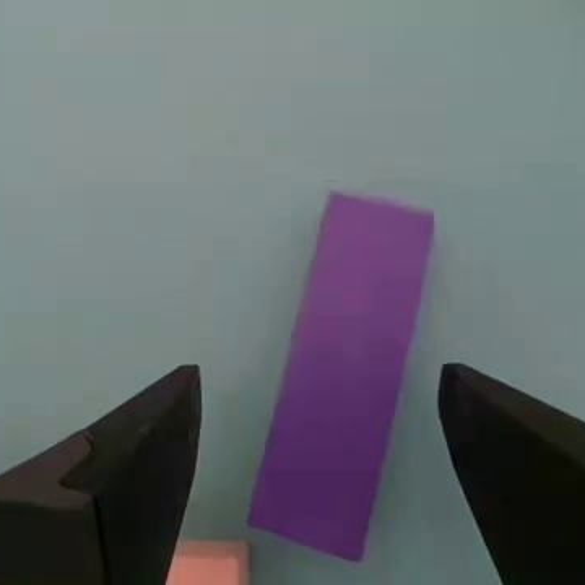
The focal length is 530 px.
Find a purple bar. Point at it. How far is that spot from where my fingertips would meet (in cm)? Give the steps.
Where the fingertips would meet: at (319, 384), depth ≈ 10.9 cm
Purple bar: at (343, 372), depth ≈ 11.0 cm
Forward = object depth − fingertip depth = 11.0 − 10.9 = 0.1 cm
Right of the fingertips ≈ 0.5 cm
Down from the fingertips ≈ -0.2 cm
Distance = √(forward² + right² + down²) = √(0.1² + 0.5² + (-0.2)²) = 0.5 cm
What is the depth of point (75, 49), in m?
0.154
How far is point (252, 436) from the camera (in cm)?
12.9
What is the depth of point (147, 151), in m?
0.145
